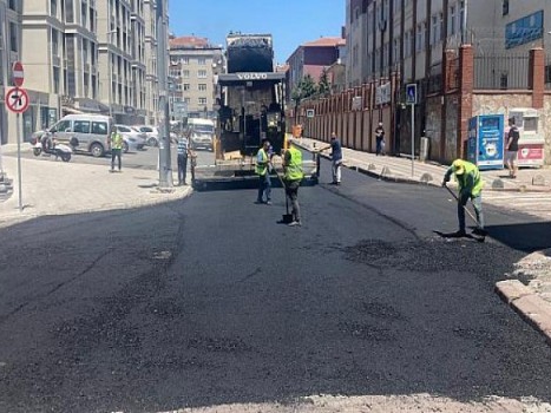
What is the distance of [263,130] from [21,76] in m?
7.70

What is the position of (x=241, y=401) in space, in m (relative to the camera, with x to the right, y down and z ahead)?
(-0.24, 1.36, 5.07)

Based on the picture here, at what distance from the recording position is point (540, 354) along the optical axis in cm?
609

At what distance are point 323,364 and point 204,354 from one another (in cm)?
101

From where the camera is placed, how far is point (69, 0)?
66.1m

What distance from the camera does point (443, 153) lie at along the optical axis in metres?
30.3

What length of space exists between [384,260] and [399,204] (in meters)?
6.86

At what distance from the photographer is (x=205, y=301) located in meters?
7.84

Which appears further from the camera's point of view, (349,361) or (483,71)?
(483,71)

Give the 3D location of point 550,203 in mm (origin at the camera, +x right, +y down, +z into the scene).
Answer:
(6402, -69, 17065)

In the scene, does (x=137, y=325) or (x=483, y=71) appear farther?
(x=483, y=71)

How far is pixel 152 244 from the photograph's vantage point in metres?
11.7

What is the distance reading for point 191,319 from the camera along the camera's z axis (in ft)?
23.5

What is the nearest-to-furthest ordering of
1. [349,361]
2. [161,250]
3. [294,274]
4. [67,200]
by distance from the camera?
[349,361]
[294,274]
[161,250]
[67,200]

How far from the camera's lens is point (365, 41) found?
2397 inches

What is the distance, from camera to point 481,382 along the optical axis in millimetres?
5441

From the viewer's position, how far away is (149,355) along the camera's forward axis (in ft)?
19.8

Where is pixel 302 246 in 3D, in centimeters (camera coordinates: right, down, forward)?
(42, 61, 1125)

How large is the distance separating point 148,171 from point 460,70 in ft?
43.5

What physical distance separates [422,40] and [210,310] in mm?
37217

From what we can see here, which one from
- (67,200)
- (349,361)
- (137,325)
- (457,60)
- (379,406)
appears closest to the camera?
(379,406)

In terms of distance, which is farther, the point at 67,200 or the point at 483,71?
the point at 483,71

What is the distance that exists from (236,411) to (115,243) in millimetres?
7490
